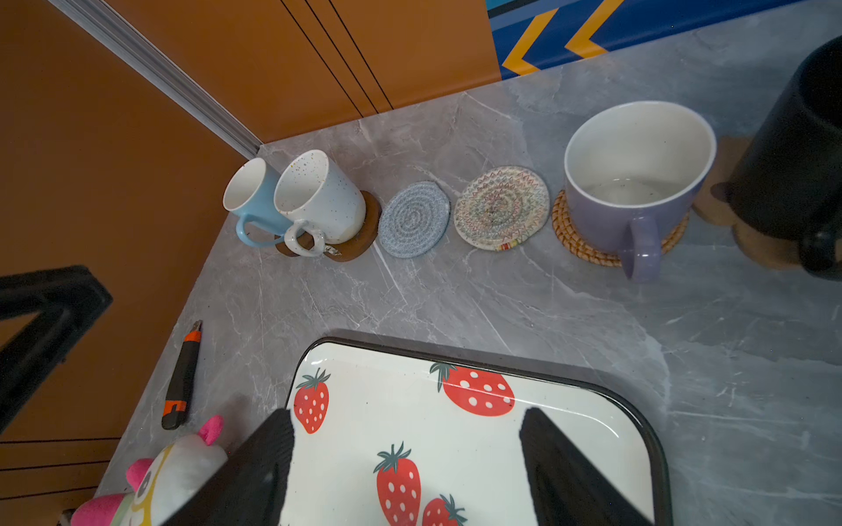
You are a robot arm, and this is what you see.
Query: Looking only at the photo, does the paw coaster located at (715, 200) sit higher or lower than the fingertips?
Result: The paw coaster located at (715, 200) is higher in the photo.
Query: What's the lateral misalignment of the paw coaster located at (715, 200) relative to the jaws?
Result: Something like 26.1 cm right.
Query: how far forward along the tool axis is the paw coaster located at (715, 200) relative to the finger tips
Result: Roughly 17.7 cm.
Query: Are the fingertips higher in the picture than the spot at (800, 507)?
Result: Yes.
